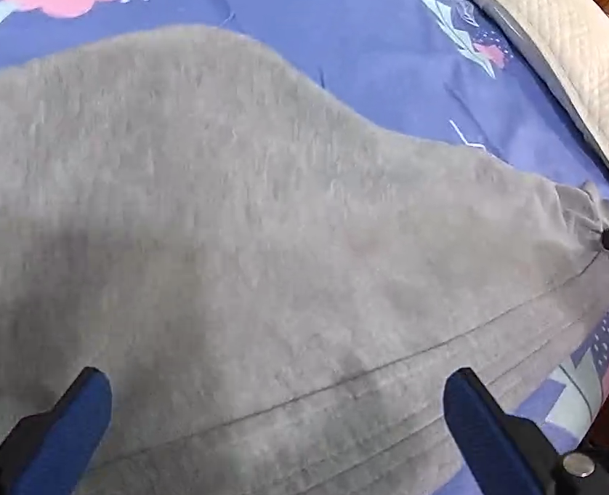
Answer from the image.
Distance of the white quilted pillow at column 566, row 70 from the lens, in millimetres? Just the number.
580
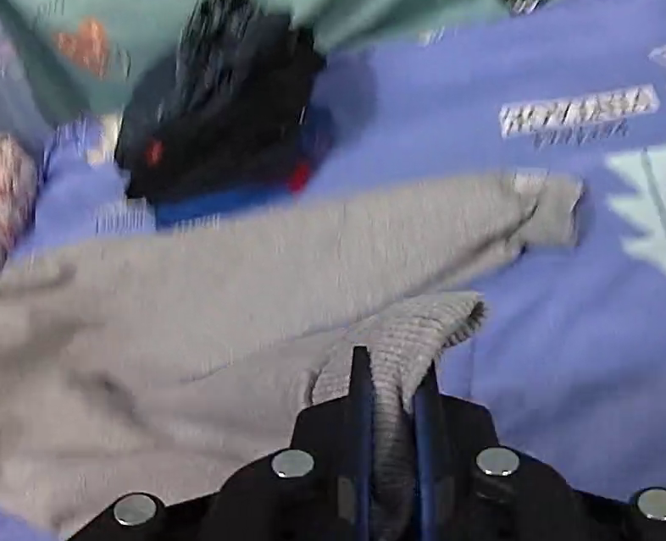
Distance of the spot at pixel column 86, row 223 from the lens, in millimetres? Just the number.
751
